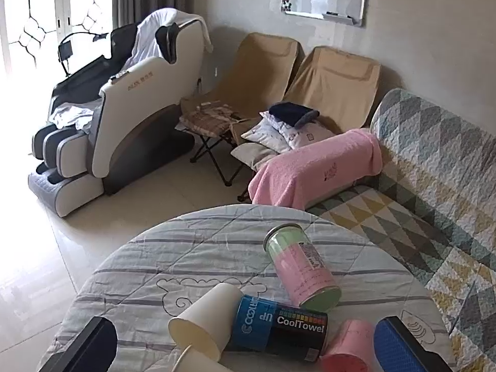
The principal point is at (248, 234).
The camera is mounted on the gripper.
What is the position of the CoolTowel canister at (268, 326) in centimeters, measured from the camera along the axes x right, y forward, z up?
(2.9, 34.0, -11.0)

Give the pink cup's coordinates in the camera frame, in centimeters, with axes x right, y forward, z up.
(11.6, 31.1, -14.7)

